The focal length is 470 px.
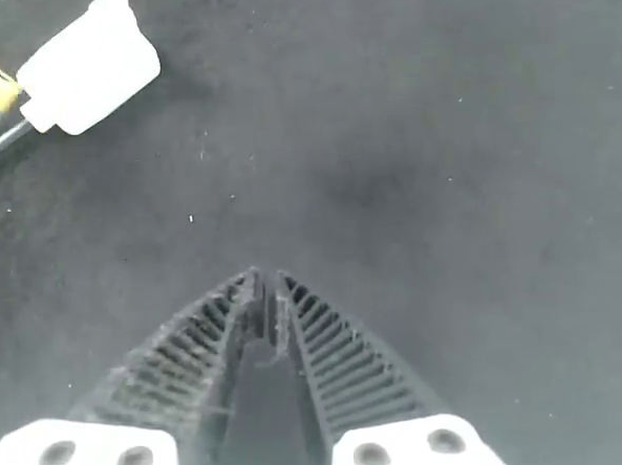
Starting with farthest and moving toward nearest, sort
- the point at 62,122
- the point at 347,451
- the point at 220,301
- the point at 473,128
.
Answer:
the point at 473,128 → the point at 62,122 → the point at 220,301 → the point at 347,451

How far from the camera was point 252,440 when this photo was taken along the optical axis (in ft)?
0.695

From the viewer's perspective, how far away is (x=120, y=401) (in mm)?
85

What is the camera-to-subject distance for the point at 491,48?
0.230m

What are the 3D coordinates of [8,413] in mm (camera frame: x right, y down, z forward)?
(-124, 74, 195)

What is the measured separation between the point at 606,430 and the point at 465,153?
0.158m

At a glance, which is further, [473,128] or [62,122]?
[473,128]

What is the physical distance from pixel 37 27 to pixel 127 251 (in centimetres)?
10.0

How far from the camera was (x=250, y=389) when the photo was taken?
0.211m

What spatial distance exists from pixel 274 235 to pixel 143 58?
0.292ft

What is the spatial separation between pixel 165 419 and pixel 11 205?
15.5 cm

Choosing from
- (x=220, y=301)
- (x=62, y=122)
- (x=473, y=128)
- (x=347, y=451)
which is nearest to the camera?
(x=347, y=451)

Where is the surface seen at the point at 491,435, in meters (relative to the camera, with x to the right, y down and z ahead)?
(0.086, 0.097, 0.228)

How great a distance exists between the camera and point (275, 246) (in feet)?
0.697

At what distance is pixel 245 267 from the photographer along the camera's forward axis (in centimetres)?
21.0

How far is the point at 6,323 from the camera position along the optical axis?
0.639 feet

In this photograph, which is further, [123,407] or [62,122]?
[62,122]

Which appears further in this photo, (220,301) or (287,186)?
(287,186)

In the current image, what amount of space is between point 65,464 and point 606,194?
25.5 cm

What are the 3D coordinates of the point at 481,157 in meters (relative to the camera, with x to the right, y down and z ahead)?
(0.083, -0.036, 0.229)

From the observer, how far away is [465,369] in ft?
0.742

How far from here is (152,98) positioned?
204 mm

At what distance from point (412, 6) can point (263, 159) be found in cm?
10.2
